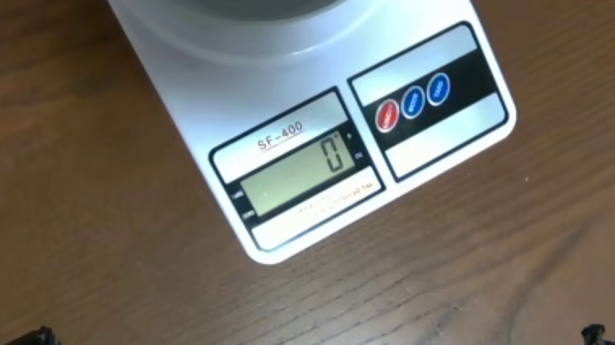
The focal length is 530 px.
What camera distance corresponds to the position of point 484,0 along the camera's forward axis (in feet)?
0.91

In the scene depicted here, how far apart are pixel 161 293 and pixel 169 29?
0.12m

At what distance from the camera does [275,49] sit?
0.725 feet

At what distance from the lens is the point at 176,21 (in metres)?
0.21

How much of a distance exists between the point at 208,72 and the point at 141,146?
52 mm

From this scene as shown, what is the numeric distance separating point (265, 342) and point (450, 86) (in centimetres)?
15.6

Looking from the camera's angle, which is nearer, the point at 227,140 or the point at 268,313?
the point at 227,140

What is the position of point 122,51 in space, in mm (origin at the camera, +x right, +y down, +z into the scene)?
(-89, -59, 259)

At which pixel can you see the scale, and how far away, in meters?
(443, 96), 0.255 meters

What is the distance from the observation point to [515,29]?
27.9 cm

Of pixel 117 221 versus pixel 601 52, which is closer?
pixel 117 221

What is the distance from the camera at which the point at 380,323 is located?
10.56 inches

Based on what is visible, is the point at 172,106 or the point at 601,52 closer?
the point at 172,106

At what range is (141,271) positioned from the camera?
0.26 m

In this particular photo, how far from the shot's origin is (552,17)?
0.925 ft

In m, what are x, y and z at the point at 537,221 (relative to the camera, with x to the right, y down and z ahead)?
(0.124, 0.026, 0.278)

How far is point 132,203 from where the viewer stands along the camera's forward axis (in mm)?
258

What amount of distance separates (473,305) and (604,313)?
77 mm
